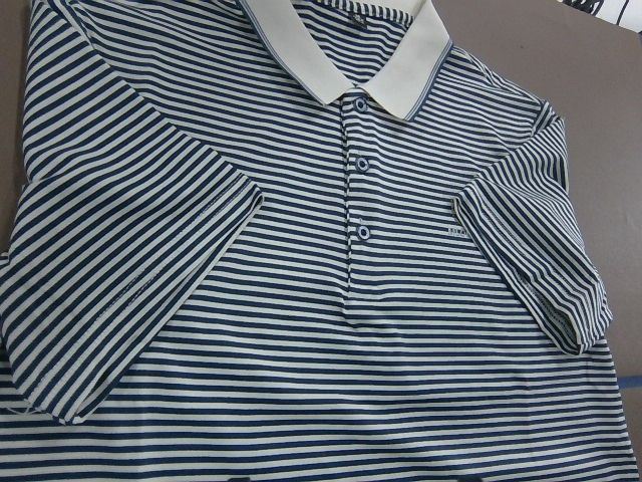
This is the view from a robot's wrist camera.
Operator: Answer this for the image: the surface at (275, 221) closer to the camera than the surface at (47, 349)? (Y/N)
Robot: N
Operator: How far from the camera would you say the surface at (4, 189) is? Measure in centimeters.
Robot: About 24.7 cm
Operator: What's the range from the camera to the surface at (480, 187)? Measure in centimeters.
Robot: About 37.9 cm
Operator: In three-dimensional space, how far apart are the surface at (275, 221) and the surface at (47, 349)? Measure in centimeters.
Robot: About 14.5 cm
Operator: Estimate the distance between the camera and the surface at (210, 38). Measure in centimeters.
Robot: About 32.1 cm
